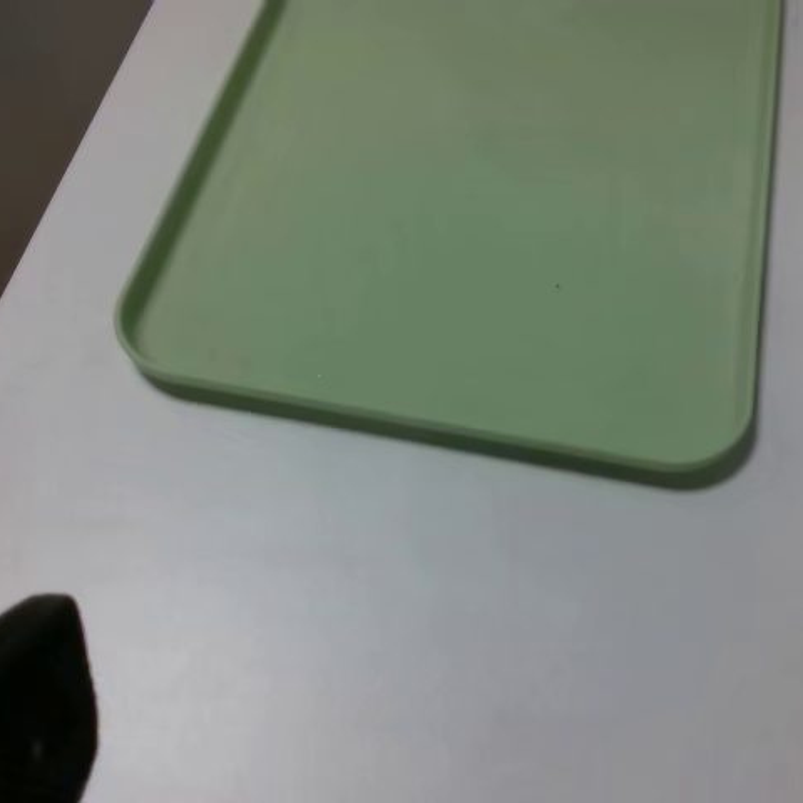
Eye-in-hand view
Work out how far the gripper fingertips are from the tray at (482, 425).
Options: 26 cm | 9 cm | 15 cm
26 cm
